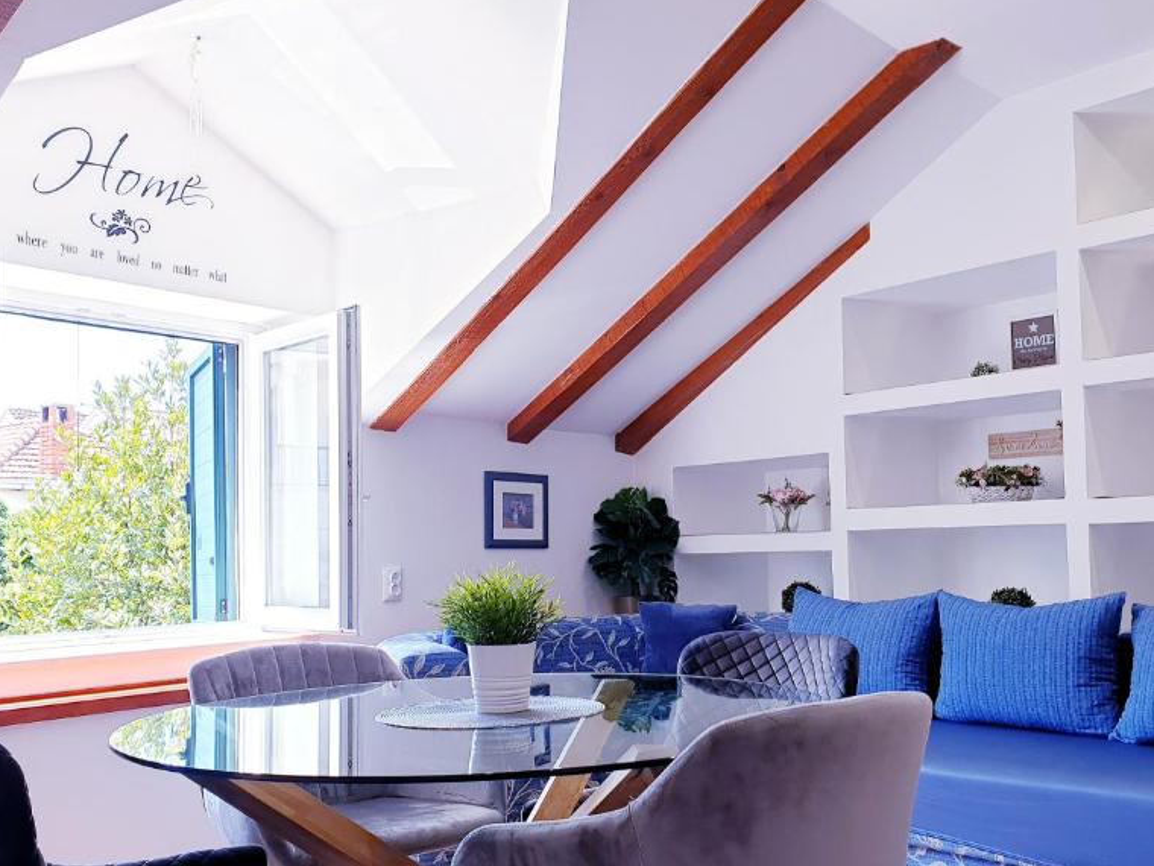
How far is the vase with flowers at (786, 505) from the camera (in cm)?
536.7
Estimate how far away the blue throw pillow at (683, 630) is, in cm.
455.5
